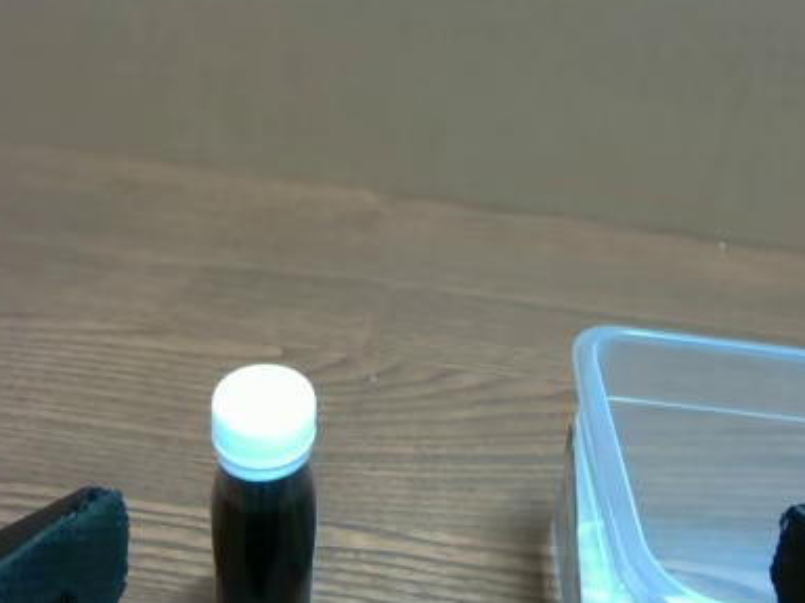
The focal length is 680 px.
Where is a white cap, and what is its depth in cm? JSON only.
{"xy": [263, 392], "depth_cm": 19.7}
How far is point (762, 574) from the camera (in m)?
0.30
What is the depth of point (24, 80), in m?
0.57
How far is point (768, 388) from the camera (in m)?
0.29
